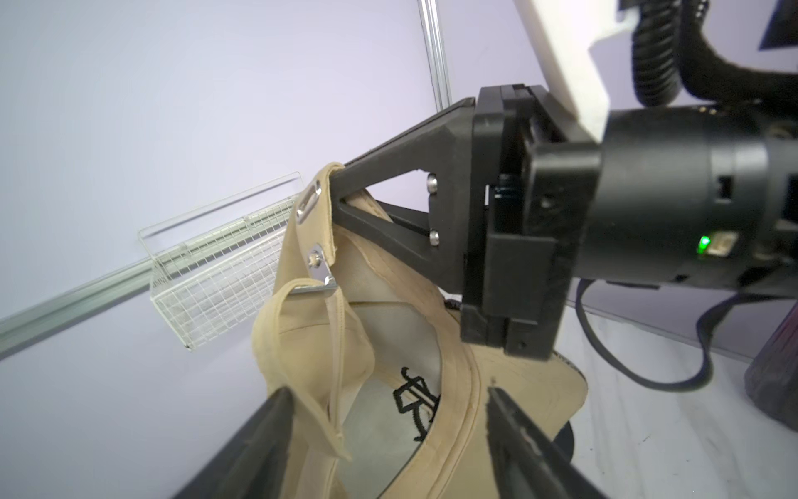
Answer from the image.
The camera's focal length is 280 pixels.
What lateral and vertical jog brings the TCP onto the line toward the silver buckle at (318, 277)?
3.1 cm left; 2.5 cm up
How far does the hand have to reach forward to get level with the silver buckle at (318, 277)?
3.6 cm
